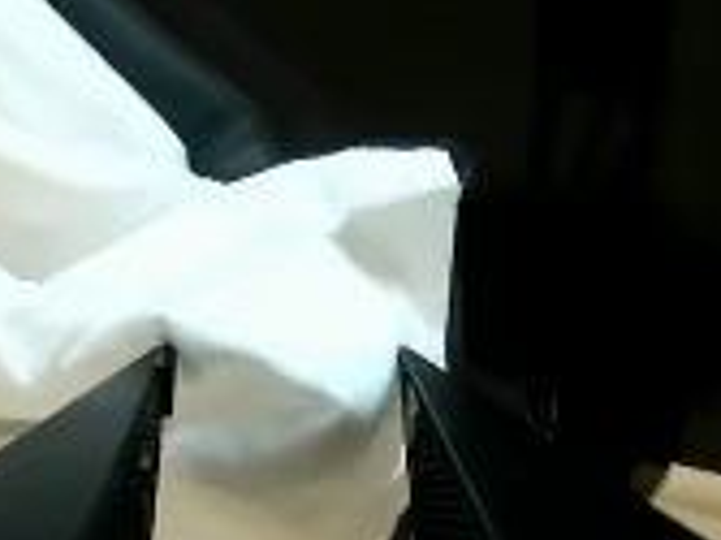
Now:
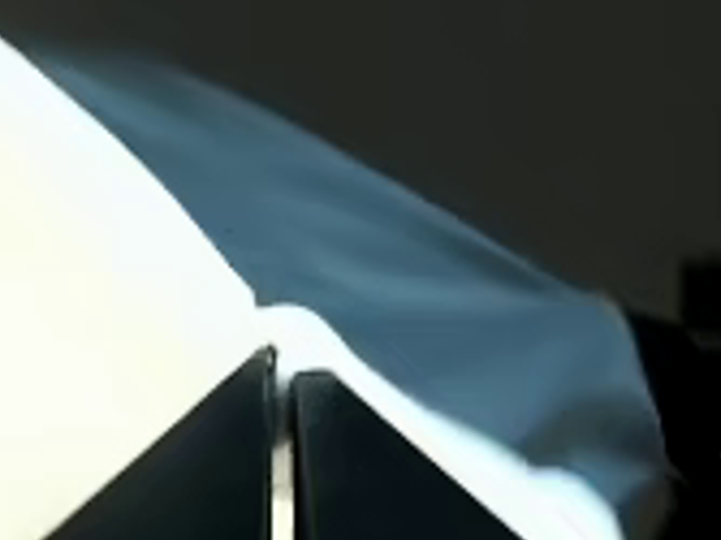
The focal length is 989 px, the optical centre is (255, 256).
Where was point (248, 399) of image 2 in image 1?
on the gripper
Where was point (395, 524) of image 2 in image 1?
on the gripper
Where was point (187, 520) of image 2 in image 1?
on the gripper
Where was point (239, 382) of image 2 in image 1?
on the gripper
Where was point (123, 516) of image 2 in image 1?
on the gripper
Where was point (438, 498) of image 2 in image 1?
on the gripper
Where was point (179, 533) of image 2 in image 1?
on the gripper
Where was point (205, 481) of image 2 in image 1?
on the gripper
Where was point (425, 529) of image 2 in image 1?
on the gripper
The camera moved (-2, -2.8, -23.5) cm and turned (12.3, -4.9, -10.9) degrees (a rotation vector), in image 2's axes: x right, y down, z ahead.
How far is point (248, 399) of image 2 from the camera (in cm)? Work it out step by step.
In image 1: it moves with the camera, so can't triangulate
Depth ≈ 14.1 cm
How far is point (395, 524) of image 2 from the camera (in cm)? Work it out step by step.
In image 1: it moves with the camera, so can't triangulate
Depth ≈ 10.5 cm
